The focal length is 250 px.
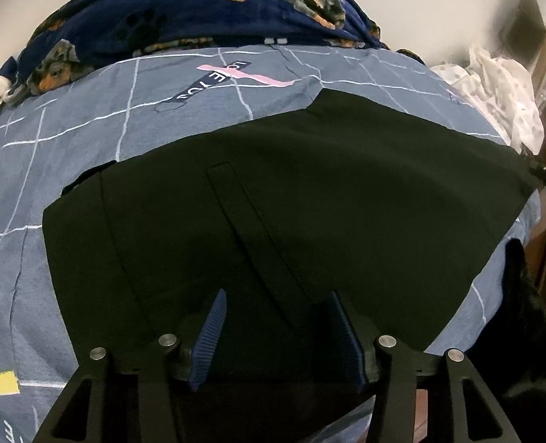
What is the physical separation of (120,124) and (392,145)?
0.868ft

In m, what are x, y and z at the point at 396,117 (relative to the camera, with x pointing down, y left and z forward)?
(-0.124, -0.145, 0.243)

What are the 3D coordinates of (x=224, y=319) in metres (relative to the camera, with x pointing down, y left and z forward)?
(0.048, 0.024, 0.112)

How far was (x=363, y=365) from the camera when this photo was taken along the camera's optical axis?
6.4cm

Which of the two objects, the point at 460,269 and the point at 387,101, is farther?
the point at 387,101

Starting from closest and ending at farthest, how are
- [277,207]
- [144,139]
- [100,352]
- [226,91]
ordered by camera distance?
1. [100,352]
2. [277,207]
3. [144,139]
4. [226,91]

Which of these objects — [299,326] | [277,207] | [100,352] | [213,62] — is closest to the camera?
[100,352]

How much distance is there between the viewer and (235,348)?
106mm

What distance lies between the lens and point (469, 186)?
207 mm

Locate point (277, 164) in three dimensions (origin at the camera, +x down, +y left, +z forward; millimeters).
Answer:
(-37, -3, 157)

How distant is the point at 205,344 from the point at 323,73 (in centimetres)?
36.7

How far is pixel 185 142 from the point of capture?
152 millimetres

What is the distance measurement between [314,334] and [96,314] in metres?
0.115

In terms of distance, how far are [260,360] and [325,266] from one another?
0.062 m

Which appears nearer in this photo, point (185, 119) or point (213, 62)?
point (185, 119)

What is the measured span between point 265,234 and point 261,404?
0.088 metres

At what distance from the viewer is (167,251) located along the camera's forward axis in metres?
0.120

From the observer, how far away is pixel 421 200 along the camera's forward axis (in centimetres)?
17.1

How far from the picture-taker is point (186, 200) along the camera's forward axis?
134 millimetres

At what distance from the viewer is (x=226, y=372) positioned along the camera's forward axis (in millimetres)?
99

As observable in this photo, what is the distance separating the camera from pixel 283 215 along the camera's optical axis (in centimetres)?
14.2

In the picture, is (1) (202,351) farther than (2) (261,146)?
No

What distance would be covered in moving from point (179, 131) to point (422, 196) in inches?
8.44
